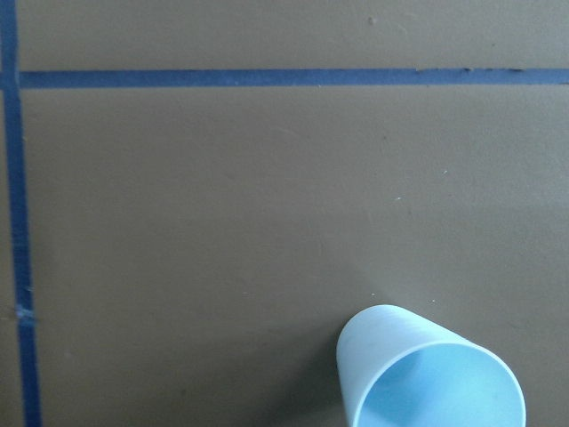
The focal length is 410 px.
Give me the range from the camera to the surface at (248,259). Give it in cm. Approximately 25.0 centimetres
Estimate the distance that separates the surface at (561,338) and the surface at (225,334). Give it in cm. Approximately 21.9 centimetres
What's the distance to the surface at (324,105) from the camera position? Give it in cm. Approximately 24.9 centimetres
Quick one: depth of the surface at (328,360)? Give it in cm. Approximately 25.9 centimetres
